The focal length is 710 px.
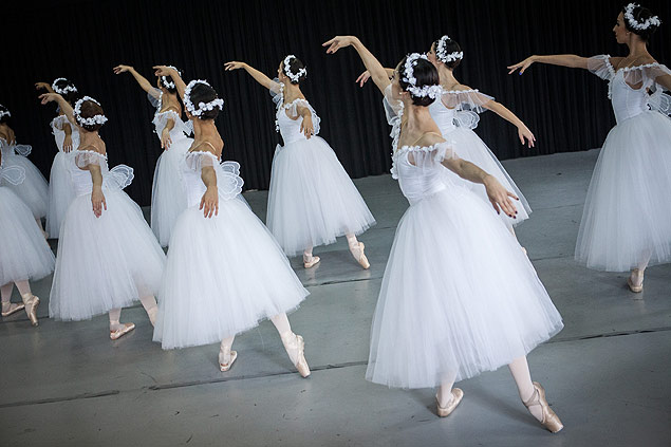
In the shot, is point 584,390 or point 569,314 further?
point 569,314

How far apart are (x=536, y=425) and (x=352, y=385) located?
0.90 metres

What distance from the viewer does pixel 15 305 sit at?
207 inches

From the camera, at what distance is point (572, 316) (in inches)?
145

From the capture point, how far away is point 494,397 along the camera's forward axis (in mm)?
2951

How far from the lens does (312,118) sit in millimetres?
5285

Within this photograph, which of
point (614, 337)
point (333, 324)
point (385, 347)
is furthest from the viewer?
point (333, 324)

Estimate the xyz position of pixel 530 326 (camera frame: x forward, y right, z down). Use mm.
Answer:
(2596, 712, 373)

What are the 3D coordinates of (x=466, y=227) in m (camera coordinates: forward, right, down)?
(2.64, 0.49, 0.02)

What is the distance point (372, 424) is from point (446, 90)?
7.53 ft

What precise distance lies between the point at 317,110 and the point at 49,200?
135 inches

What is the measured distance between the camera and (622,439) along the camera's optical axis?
2479 mm

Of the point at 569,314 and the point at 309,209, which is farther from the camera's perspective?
the point at 309,209

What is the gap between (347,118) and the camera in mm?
9094

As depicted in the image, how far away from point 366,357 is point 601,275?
1633mm

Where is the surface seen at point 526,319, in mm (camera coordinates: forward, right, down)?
(2598, 697, 351)

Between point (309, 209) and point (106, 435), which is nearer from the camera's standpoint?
point (106, 435)

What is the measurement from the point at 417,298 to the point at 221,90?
7.01 meters

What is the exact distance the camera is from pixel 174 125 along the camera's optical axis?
5.97 meters

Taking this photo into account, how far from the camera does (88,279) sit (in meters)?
4.25

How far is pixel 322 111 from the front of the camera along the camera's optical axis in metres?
9.11

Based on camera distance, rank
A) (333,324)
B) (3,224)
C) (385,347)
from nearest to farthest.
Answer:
(385,347), (333,324), (3,224)

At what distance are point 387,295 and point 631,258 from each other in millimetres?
1666
